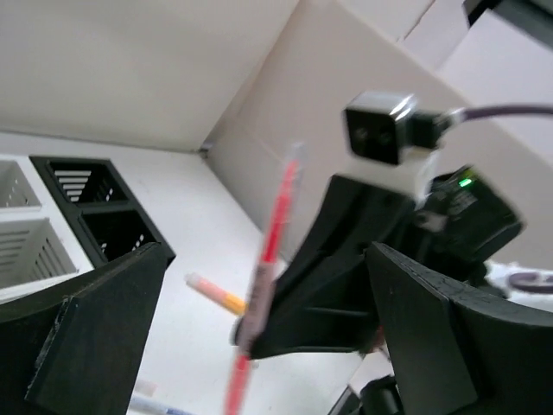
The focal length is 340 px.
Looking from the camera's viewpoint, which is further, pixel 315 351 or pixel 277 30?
pixel 277 30

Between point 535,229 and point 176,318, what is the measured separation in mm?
669

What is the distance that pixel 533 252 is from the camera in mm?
639

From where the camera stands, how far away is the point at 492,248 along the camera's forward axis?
243 mm

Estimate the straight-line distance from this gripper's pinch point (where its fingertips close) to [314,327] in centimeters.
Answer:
6.2

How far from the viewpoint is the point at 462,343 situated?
7.4 cm

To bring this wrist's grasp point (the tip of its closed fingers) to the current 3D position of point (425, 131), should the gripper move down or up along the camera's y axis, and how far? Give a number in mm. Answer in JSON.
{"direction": "up", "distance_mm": 66}

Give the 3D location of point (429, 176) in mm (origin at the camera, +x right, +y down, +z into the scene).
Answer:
(99, -23, 221)

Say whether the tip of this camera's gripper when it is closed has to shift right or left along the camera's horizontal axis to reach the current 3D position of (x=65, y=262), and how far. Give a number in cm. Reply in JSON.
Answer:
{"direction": "left", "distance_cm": 21.6}

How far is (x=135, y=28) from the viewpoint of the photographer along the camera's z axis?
0.615 metres

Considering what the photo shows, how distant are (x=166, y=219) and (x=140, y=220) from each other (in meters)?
0.240

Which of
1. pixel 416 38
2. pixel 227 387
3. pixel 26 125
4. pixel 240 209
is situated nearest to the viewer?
pixel 227 387

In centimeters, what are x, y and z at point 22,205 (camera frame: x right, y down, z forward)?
(-29.6, -0.8, 38.5)

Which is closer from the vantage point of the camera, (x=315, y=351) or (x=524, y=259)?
(x=315, y=351)

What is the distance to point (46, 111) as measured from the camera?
2.073ft

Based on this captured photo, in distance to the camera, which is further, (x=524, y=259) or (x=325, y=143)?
(x=325, y=143)

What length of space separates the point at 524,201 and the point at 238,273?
578 mm

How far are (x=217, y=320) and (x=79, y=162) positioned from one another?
1.067 feet

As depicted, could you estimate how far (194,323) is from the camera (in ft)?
1.791

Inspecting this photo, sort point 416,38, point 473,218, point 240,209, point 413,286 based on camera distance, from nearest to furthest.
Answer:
point 413,286
point 473,218
point 240,209
point 416,38

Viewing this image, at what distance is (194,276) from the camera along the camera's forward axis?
0.611m

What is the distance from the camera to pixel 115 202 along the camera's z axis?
1.439 ft

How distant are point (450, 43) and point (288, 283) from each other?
73.90 inches

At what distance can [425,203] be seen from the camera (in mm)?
259

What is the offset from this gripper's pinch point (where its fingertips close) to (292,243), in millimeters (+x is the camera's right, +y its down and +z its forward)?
(43, 68, 775)

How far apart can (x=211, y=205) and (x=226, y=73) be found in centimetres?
32.9

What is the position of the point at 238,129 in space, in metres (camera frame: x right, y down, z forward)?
(-0.122, -0.247, 1.005)
